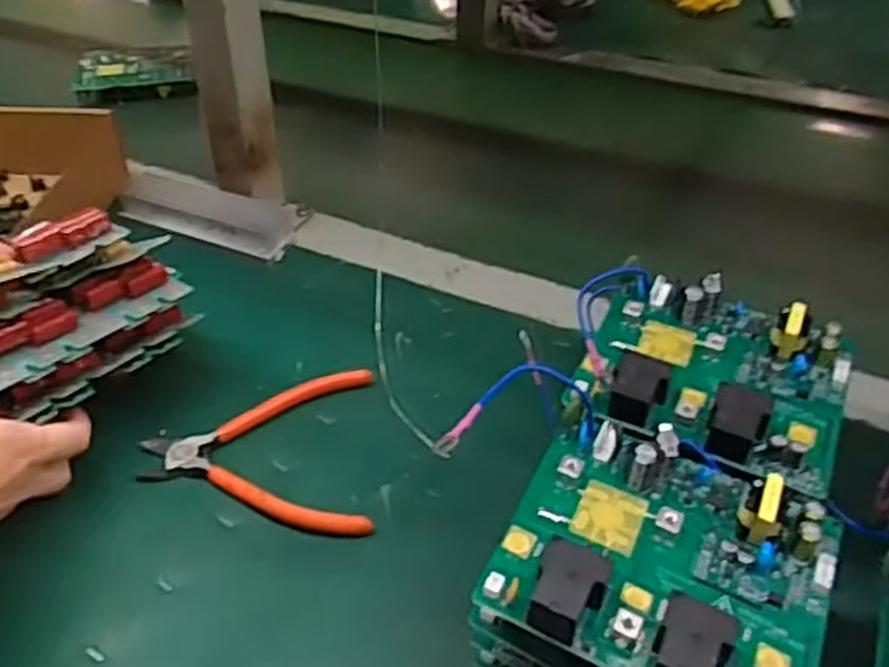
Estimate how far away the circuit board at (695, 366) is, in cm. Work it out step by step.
Edges: (580, 300), (847, 394)
Physical size across the line of sight ≈ 15.0 cm
Size in pixels = √((847 - 580)² + (394 - 300)²) = 283 px
Focal length ≈ 820 px
Depth = focal length × physical size / size in pixels = 820 × 15.0 / 283 = 43.5 cm
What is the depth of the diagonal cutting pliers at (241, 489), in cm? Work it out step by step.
Edges: (138, 481), (373, 375)
Physical size across the line of sight ≈ 15.8 cm
Size in pixels = √((373 - 138)² + (481 - 375)²) = 258 px
Depth = focal length × physical size / size in pixels = 820 × 15.8 / 258 = 50.2 cm
